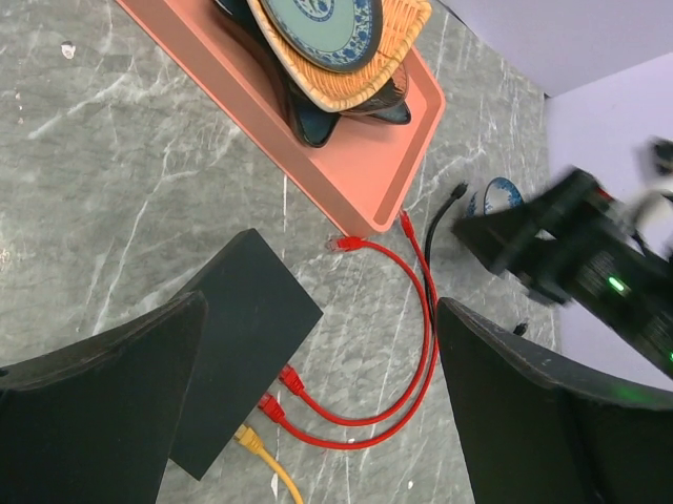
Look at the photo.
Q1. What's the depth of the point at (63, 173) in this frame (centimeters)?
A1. That's 26.9 centimeters.

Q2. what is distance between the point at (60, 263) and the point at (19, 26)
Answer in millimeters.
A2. roughly 154 millimeters

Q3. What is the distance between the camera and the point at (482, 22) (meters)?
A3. Depth: 0.658 meters.

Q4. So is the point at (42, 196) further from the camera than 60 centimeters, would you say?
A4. No.

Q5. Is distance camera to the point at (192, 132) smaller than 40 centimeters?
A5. Yes.

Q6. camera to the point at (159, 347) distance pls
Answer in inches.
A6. I'd say 4.4 inches.

